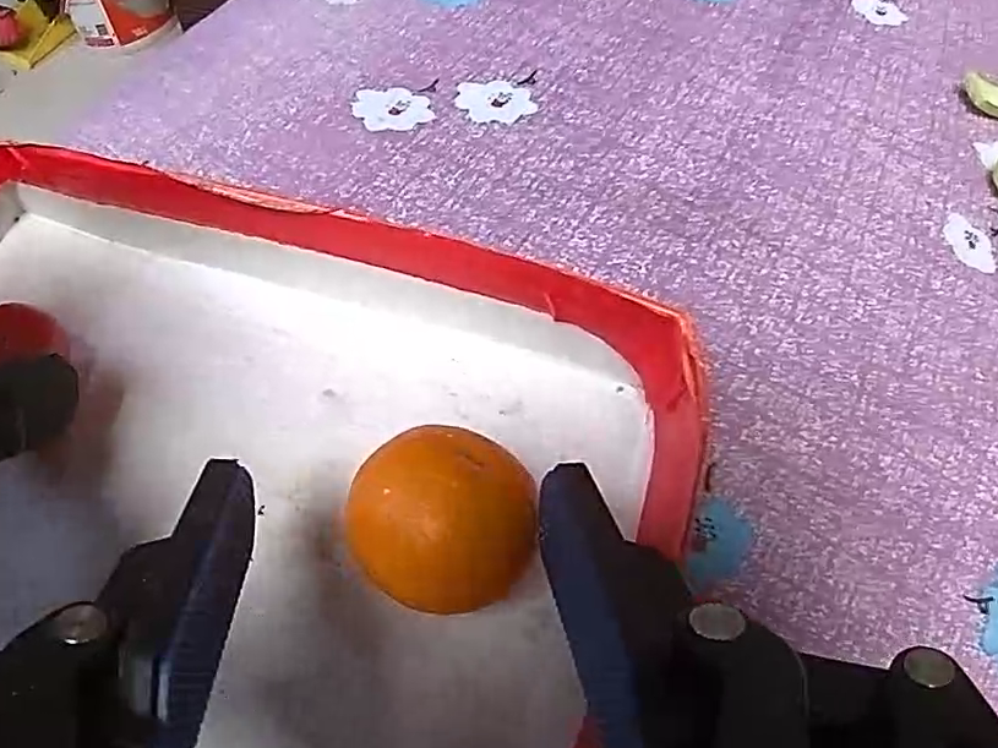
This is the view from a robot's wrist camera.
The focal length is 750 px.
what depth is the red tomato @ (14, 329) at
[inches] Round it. Somewhere near 6in.
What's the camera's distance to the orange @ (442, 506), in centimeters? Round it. About 12cm from the camera.
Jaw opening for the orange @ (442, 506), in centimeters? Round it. My estimate is 3cm.
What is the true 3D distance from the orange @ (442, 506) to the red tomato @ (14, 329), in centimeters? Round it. Around 11cm, point to point.
